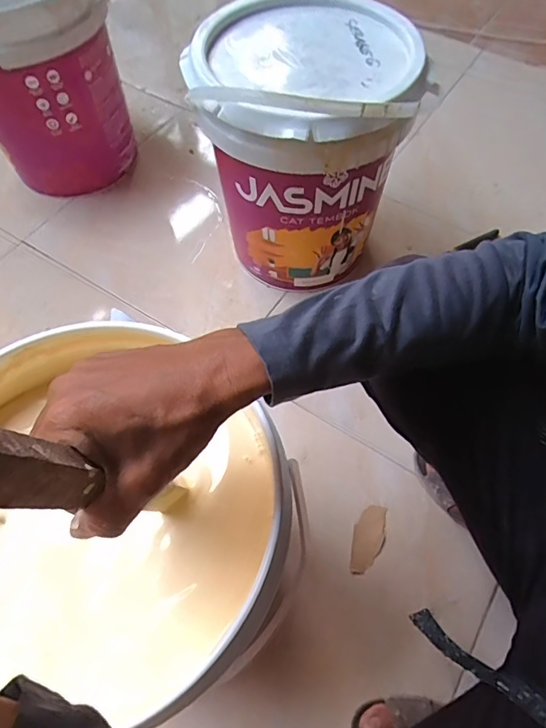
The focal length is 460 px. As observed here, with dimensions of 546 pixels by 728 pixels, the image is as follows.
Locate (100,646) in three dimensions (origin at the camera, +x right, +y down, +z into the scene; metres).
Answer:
(-0.124, 0.204, 0.328)

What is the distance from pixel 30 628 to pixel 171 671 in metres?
0.11

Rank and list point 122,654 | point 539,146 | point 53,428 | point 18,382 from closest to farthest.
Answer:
point 53,428
point 122,654
point 18,382
point 539,146

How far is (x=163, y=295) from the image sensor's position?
0.81 m

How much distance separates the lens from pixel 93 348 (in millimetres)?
415

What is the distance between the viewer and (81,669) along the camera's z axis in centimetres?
31.9

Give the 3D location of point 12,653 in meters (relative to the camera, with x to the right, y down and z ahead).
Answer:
(-0.186, 0.207, 0.326)

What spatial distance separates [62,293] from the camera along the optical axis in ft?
2.66

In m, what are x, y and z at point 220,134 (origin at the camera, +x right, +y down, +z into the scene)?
(-0.065, -0.287, 0.575)

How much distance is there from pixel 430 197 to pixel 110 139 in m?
0.65

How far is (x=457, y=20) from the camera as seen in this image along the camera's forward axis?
5.375 ft

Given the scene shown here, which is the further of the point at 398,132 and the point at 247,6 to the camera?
the point at 247,6

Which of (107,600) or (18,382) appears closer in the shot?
(107,600)

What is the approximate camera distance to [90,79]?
0.81 metres

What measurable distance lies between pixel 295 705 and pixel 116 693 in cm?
31.6

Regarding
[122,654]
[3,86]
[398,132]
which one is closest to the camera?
[122,654]

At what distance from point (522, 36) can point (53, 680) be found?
165.5cm

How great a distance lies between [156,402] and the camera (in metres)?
0.24

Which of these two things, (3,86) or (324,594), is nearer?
(324,594)

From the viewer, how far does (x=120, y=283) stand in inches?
32.85

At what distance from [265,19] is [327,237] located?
0.30m

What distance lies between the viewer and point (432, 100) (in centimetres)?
58.9

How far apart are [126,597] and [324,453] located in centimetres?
37.9
